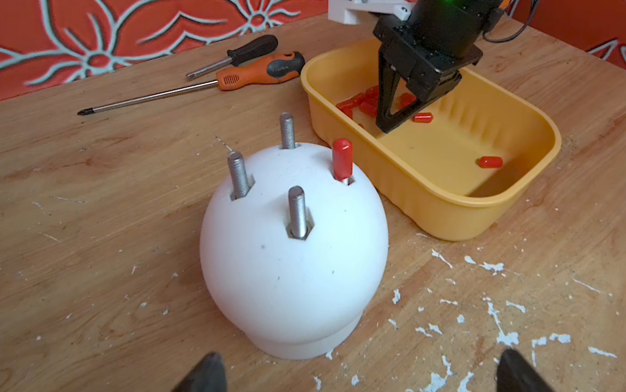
[request] Distance of the point at <542, 60> from camera < 200 millimeters?
A) No
B) Yes
[reply] A
[request] Distance of the point at <390, 289> from camera < 400 millimeters?
A) No
B) Yes
[reply] B
[request] Distance of the point at <617, 87> from camera < 1000 millimeters?
A) Yes
B) No
[reply] A
[request] Distance of the point at <399, 294> from camera < 380 millimeters?
A) Yes
B) No
[reply] A
